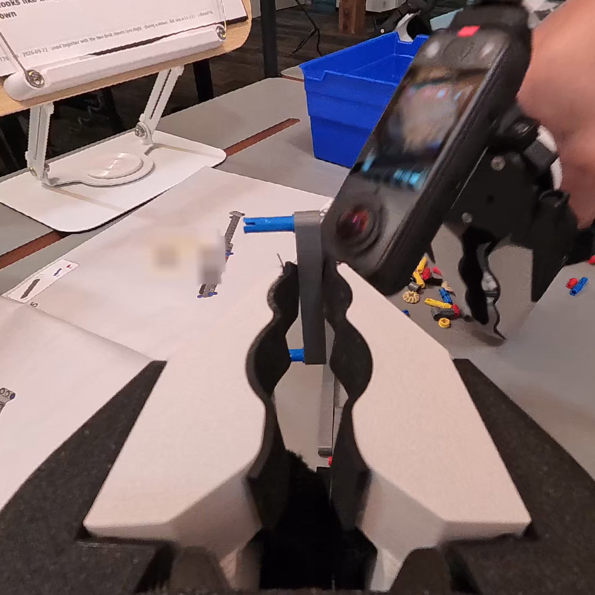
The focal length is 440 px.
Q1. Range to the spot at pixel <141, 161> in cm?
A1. Around 53.9 cm.

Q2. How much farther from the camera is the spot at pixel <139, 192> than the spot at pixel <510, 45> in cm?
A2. Around 32.5 cm.

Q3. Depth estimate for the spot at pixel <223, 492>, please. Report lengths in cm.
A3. Around 6.7 cm.

